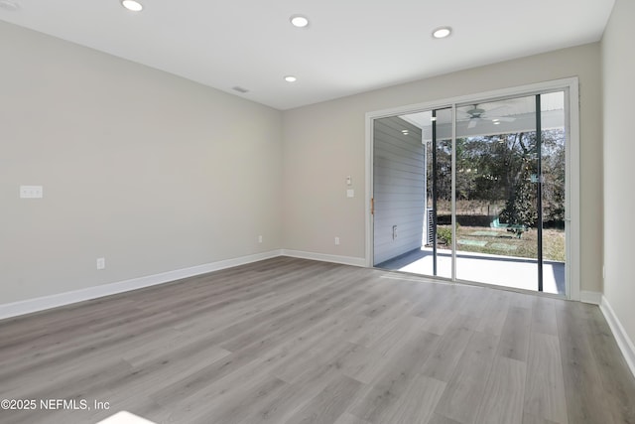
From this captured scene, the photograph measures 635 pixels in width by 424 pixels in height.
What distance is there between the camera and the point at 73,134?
3.32 metres

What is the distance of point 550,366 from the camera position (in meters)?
2.03

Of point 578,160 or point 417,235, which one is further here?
point 417,235

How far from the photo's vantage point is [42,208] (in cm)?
312

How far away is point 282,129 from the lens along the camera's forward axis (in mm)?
6051

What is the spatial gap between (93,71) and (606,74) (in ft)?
18.1

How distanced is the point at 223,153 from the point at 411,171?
3.19m

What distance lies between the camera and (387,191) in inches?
204

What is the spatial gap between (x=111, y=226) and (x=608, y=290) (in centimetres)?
543

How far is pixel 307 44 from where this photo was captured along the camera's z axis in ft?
11.1

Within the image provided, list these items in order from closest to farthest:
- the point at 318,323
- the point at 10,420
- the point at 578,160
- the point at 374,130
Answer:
1. the point at 10,420
2. the point at 318,323
3. the point at 578,160
4. the point at 374,130

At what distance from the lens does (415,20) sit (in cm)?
293

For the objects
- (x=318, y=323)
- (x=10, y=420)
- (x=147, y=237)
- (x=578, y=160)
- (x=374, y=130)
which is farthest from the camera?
(x=374, y=130)

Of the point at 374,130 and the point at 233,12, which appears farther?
the point at 374,130

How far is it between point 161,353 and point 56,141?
2.63 meters

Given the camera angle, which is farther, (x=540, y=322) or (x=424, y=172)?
(x=424, y=172)

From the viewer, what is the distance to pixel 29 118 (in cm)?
303

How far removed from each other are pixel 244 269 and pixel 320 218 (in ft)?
5.38

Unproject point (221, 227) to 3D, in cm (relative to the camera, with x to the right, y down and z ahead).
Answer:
(-159, 26, 493)

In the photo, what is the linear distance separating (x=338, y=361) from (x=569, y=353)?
1716 millimetres

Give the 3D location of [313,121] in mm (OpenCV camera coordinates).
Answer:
(-84, -1703, 5605)

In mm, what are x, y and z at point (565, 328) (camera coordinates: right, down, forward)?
(2205, 1034, 2646)

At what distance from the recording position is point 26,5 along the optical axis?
2688 millimetres
